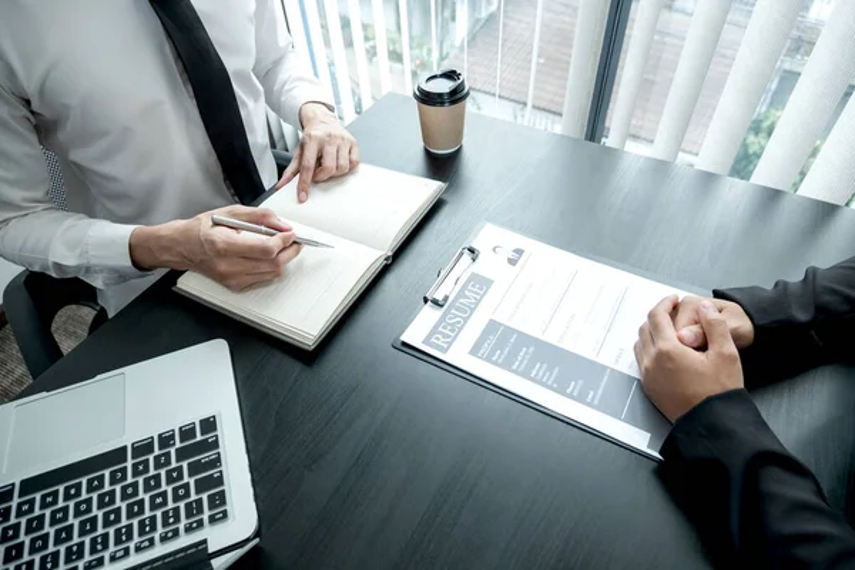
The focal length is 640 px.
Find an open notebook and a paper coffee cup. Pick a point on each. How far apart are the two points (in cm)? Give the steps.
Open notebook: at (335, 270), depth: about 63.0 cm
Paper coffee cup: at (442, 110), depth: about 73.7 cm
Offset in the image plane: about 21.6 cm
Depth offset = 73.7 - 63.0 = 10.7 cm
Straight-line distance = sqrt(offset in the image plane^2 + depth offset^2) = sqrt(21.6^2 + 10.7^2) = 24.1 cm
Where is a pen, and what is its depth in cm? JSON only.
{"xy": [262, 231], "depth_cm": 63.4}
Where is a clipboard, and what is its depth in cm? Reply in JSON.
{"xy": [446, 291], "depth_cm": 62.2}
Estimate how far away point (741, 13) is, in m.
0.86
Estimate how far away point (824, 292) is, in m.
0.56
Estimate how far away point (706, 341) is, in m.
0.55
